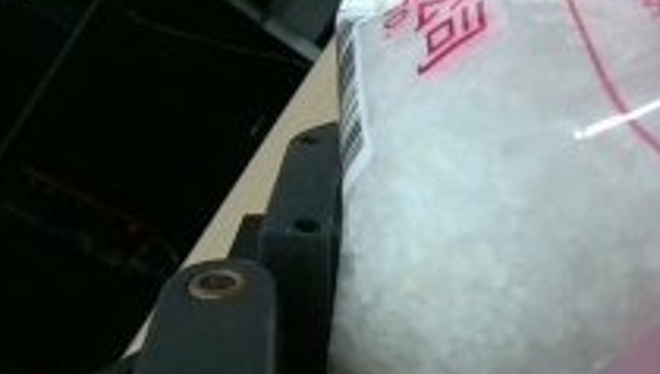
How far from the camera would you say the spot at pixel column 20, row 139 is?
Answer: 1.171 m
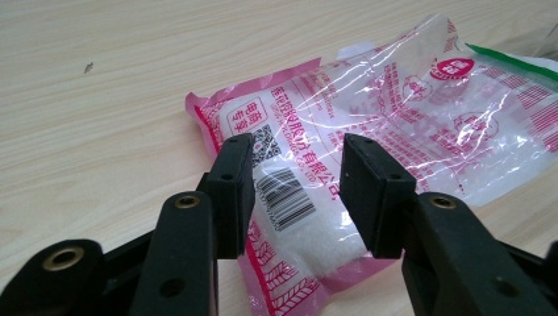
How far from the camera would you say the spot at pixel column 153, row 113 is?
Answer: 0.217 m
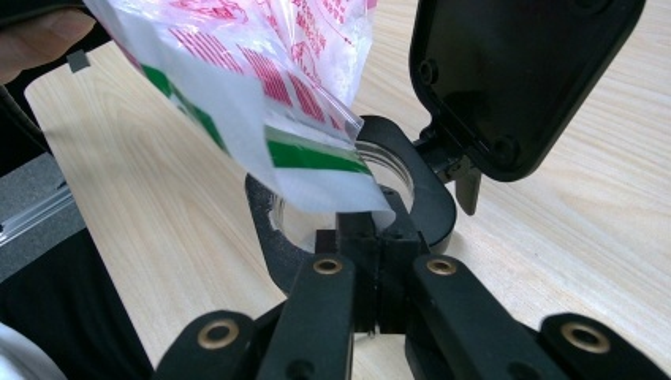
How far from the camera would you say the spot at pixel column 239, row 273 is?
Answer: 0.216 m
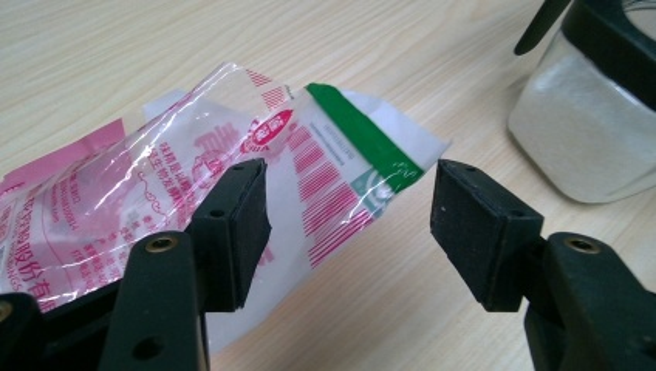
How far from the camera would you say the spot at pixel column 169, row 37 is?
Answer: 0.275 m
